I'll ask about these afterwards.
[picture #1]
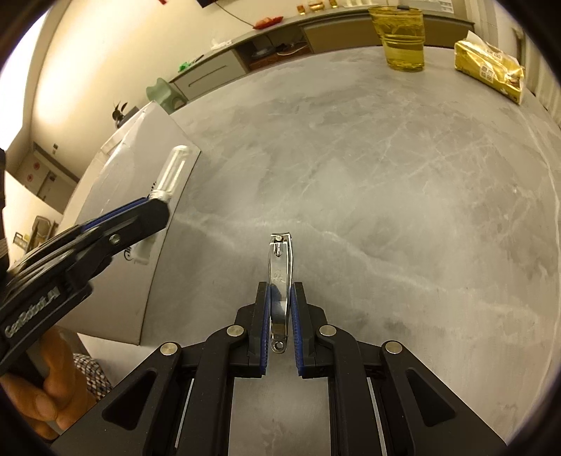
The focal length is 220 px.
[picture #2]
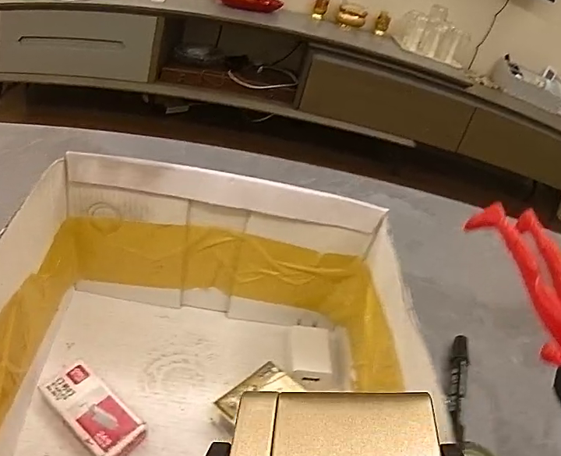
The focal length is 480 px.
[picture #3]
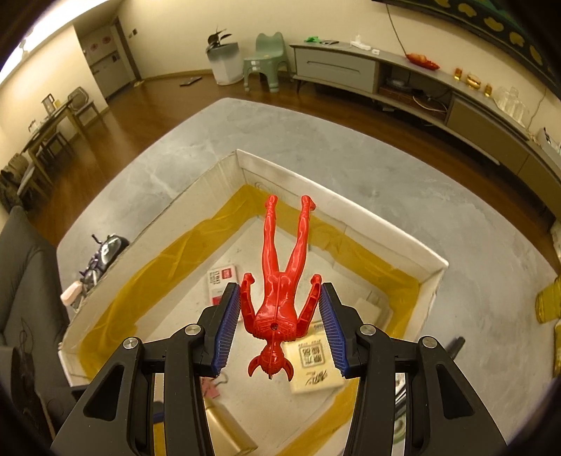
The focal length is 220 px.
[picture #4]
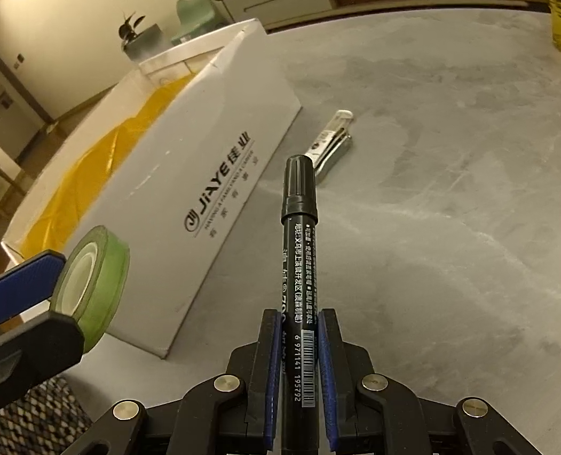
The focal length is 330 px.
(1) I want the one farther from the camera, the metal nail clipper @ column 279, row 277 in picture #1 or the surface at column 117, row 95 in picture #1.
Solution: The surface at column 117, row 95 in picture #1.
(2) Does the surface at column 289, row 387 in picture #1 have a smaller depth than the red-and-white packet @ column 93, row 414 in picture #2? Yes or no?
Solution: Yes.
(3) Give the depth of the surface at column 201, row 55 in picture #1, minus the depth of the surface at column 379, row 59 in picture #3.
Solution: 47.3cm.
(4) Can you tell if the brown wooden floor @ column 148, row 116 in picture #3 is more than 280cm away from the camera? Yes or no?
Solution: No.
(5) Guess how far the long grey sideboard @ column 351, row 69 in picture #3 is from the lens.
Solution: About 102.0cm.
